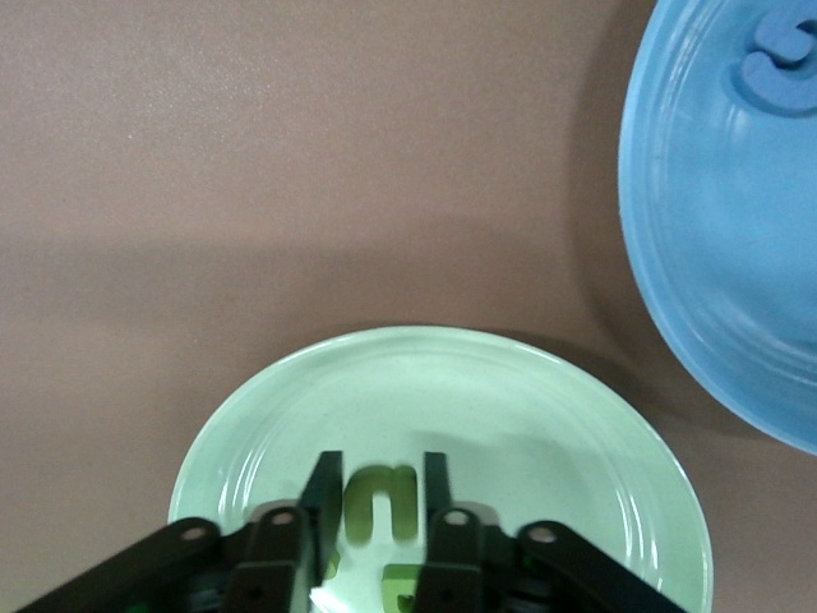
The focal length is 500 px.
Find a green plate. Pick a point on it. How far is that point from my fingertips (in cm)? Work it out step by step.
Where the fingertips would meet: at (381, 499), depth ≈ 16.4 cm
Green plate: at (540, 441), depth ≈ 18.6 cm
Ahead = object depth - fingertip depth = 18.6 - 16.4 = 2.2 cm
Right of the fingertips ≈ 5.9 cm
Down from the fingertips ≈ -1.4 cm
Total distance = √(ahead² + right² + down²) = √(2.2² + 5.9² + (-1.4)²) = 6.5 cm
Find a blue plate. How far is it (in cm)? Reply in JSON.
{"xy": [719, 169], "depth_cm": 15.6}
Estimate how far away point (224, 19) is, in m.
0.17
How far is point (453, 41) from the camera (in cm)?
16.2
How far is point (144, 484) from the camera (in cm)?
21.4
